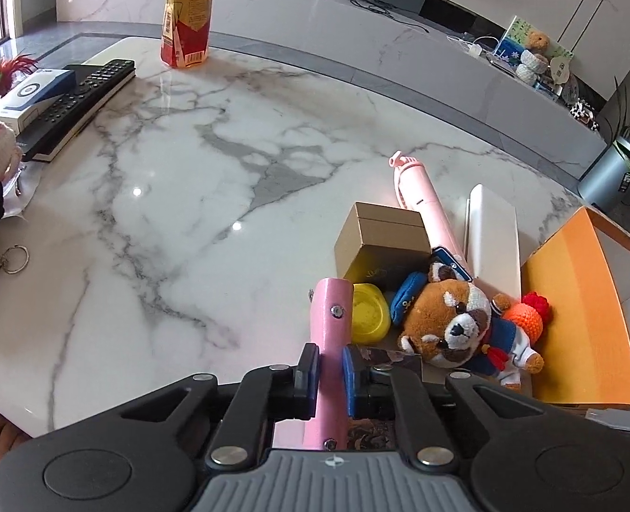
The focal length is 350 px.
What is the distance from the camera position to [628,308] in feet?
1.091

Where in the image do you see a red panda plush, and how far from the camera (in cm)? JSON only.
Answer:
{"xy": [464, 322], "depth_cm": 21.8}

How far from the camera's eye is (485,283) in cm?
28.6

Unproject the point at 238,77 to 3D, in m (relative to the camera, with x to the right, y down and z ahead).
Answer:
(-0.111, -0.255, 0.446)

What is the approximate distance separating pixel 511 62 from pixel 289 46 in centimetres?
114.6

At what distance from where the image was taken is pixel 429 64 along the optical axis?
139.5cm

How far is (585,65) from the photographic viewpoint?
125.5 cm

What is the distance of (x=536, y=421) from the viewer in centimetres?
6.1

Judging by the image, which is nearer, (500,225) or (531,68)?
(500,225)

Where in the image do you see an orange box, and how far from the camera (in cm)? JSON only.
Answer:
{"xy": [582, 304], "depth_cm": 23.3}

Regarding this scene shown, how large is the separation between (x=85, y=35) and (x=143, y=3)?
1.192 ft

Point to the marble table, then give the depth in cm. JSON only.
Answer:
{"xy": [182, 200], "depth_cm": 29.5}

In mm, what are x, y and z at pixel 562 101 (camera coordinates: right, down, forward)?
(1301, -844, 1382)

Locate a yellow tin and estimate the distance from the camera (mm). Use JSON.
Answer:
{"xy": [370, 313], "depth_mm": 248}

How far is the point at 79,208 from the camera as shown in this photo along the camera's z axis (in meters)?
0.263

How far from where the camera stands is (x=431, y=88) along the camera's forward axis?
1.482 metres

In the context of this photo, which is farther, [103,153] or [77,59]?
[77,59]

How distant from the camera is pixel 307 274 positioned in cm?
28.2

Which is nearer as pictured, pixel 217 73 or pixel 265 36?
pixel 217 73

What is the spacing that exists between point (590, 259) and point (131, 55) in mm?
663

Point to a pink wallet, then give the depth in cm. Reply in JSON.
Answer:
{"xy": [330, 327], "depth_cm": 13.1}

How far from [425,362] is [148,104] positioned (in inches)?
16.37

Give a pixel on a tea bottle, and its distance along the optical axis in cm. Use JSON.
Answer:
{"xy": [187, 17], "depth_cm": 37.2}
